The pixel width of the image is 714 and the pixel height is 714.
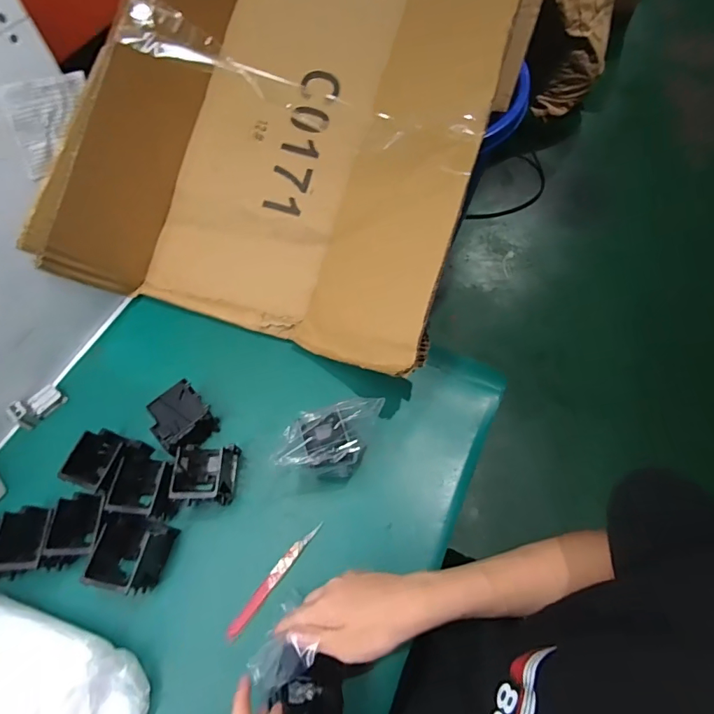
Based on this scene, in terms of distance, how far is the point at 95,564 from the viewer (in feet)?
1.693

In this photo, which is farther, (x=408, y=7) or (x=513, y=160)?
(x=513, y=160)

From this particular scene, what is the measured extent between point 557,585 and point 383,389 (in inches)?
12.41

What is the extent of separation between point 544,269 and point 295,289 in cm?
121.2

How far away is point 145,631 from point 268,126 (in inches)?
28.10

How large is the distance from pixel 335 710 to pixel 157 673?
21.4 centimetres

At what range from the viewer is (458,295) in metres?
1.458

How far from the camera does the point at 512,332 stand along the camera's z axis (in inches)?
56.70

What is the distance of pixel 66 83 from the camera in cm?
51.4

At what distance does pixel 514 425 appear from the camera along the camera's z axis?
4.030ft

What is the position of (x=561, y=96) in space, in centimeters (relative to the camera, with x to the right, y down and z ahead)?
(90.1, -114.7, 190.6)

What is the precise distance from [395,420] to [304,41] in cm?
63.2

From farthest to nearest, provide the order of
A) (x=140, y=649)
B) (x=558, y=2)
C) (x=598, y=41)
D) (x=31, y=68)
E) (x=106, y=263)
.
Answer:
(x=598, y=41) > (x=558, y=2) > (x=106, y=263) > (x=140, y=649) > (x=31, y=68)

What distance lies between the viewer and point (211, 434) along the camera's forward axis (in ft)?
2.067

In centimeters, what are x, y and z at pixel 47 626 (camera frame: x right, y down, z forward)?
(-32.3, 28.0, 50.1)

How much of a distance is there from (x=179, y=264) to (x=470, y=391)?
0.496 meters

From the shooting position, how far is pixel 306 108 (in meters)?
0.710

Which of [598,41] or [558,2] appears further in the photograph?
[598,41]

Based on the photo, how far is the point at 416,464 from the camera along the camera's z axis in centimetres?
60.1

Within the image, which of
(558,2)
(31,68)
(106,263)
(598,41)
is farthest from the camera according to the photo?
(598,41)

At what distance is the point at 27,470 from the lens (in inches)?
24.92

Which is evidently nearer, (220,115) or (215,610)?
(215,610)

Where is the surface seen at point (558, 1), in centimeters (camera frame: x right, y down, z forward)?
(76.3, -134.0, 161.1)
